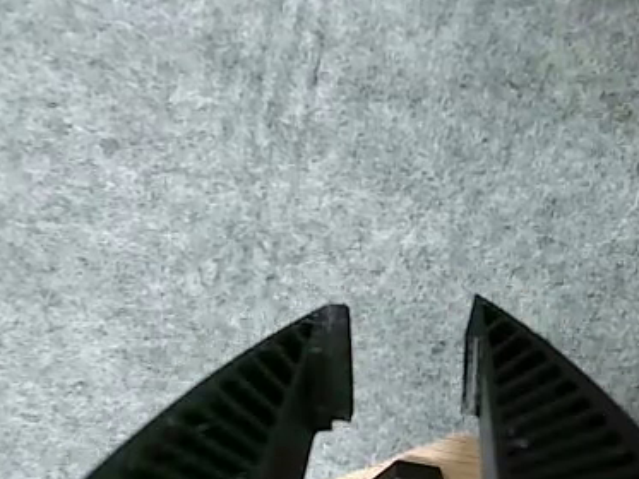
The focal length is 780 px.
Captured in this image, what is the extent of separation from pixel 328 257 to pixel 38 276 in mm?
73

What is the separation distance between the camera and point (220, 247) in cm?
19.6

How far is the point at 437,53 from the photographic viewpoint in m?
0.17

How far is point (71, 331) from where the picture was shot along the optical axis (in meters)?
0.21

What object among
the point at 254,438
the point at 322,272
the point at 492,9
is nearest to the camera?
the point at 254,438

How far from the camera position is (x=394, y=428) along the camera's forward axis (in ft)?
0.72

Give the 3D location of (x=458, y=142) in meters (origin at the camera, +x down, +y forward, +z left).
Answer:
(-0.023, 0.179, -0.032)

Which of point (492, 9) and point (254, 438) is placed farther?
point (492, 9)

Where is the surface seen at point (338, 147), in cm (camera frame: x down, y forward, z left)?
(-2.1, 18.1, -0.4)

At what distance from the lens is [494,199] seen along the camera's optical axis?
0.607 feet

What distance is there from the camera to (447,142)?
0.18m

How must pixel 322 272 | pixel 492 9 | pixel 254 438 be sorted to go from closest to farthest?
1. pixel 254 438
2. pixel 492 9
3. pixel 322 272

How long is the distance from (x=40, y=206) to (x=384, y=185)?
83 millimetres

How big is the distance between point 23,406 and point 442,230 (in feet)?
0.41

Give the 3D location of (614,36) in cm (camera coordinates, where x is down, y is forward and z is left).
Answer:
(-4.4, 16.5, -6.4)

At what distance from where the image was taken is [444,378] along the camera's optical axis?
210 millimetres

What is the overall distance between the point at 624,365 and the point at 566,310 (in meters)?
0.03

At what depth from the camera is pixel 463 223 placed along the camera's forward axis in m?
0.19

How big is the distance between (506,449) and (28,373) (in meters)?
0.16

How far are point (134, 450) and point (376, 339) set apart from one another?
11.5 cm

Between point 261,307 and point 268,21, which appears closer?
point 268,21

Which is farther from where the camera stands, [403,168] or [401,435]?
[401,435]

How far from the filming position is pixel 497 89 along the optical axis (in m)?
0.17
